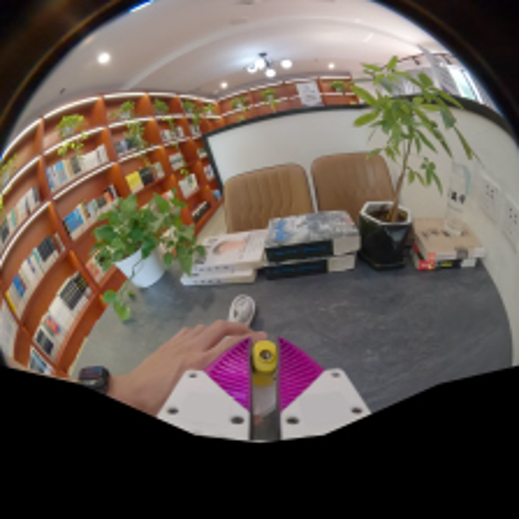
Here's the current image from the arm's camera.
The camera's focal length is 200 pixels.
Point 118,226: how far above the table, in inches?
9.1 inches
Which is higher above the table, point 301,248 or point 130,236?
point 130,236
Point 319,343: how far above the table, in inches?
0.0 inches
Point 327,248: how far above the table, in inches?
2.5 inches
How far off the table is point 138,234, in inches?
7.1 inches
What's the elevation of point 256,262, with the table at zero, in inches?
1.6 inches
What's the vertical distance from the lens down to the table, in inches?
12.3 inches
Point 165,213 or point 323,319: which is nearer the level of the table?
point 323,319
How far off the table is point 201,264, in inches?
1.9 inches
